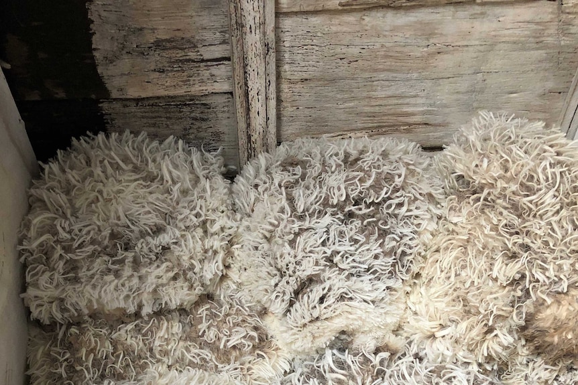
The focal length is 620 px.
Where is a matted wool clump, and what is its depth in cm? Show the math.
Pixel: (332, 238)
Opposite edges: (283, 349), (376, 140)
Size in the image = sqrt((376 - 283)**2 + (349 - 140)**2) = 229 px
Physical size ~ 46.0 cm
Distance from the camera = focal length * physical size / size in the image = 620 * 46.0 / 229 = 124.5 cm
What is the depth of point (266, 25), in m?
1.206
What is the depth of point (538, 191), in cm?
119.4
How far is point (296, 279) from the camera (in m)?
1.224
